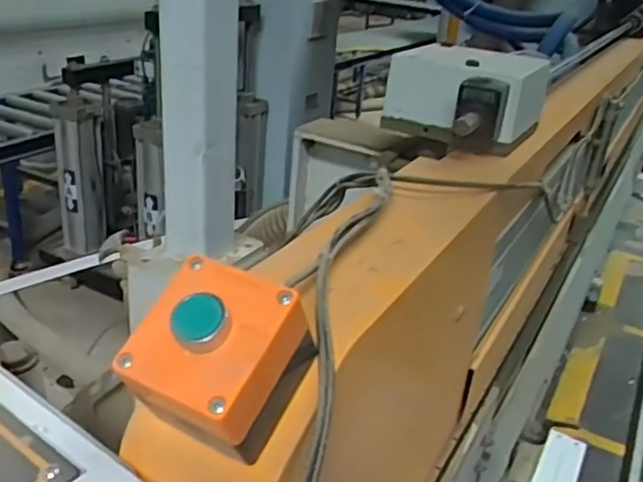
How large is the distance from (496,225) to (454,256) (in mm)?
76

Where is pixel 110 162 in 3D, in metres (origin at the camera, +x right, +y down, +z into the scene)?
(-0.877, -0.327, 2.665)

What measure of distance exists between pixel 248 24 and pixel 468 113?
6.820 ft

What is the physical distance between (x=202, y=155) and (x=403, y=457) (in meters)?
0.444

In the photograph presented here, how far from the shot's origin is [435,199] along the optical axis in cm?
59.6

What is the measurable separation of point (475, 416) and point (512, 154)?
38.2cm

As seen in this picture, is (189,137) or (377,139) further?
(377,139)

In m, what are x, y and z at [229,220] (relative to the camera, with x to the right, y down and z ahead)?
(-0.110, -0.024, 0.772)

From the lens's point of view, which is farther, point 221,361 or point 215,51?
point 215,51

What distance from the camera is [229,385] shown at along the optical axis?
304 mm

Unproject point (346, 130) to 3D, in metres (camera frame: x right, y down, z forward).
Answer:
(0.033, -0.147, 0.861)

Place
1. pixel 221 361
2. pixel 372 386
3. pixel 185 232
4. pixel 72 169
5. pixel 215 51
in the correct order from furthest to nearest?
pixel 72 169, pixel 372 386, pixel 185 232, pixel 215 51, pixel 221 361

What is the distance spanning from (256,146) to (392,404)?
2.021 meters

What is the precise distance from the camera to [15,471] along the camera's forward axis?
31.6 cm

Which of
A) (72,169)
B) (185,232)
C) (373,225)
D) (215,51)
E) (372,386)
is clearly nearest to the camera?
(373,225)

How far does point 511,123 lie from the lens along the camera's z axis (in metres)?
0.725

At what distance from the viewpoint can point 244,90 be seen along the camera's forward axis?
2.654 metres

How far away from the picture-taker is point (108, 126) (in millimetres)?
2612

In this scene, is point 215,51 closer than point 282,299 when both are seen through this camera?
No

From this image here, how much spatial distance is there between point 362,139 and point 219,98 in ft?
0.774

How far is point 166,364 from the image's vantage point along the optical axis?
1.038 ft

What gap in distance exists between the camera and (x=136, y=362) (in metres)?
0.323

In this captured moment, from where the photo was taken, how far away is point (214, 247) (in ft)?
2.478
